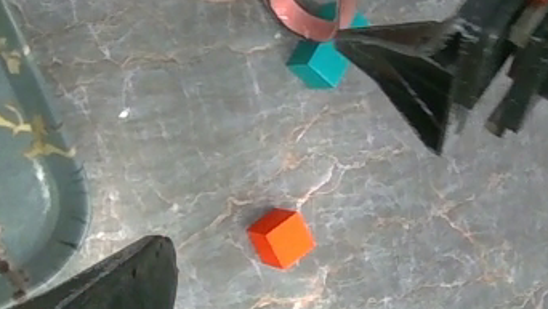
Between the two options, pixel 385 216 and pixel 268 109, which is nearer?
pixel 268 109

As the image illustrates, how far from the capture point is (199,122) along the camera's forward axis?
40.6cm

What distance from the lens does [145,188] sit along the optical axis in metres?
0.391

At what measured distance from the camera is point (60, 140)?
0.352 metres

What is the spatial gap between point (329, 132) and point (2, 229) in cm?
19.8

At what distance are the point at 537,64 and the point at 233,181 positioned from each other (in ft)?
0.697

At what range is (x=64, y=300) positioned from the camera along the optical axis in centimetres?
10.9

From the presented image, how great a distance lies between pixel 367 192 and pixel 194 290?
0.134 m

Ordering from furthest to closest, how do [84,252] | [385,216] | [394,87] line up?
[385,216] > [84,252] > [394,87]

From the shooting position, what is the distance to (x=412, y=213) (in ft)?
1.604

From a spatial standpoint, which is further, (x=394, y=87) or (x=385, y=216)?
(x=385, y=216)

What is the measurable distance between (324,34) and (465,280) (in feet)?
0.760

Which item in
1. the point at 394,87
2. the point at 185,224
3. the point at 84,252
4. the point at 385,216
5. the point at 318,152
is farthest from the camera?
the point at 385,216

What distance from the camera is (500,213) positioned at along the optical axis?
53.8 centimetres

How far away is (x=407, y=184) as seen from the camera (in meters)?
0.485

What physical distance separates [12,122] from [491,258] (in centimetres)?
36.1

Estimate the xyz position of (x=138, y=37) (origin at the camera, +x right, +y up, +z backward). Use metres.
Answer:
(-0.071, 0.063, -0.386)

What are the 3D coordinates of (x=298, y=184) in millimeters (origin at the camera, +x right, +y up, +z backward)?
(17, -19, -441)

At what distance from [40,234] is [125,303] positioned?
254 mm

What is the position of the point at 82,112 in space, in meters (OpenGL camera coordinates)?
(-0.096, 0.021, -0.373)

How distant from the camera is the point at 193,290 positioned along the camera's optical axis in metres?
0.407

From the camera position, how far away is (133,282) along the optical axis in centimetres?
12.7

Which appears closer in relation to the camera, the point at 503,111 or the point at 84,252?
the point at 503,111
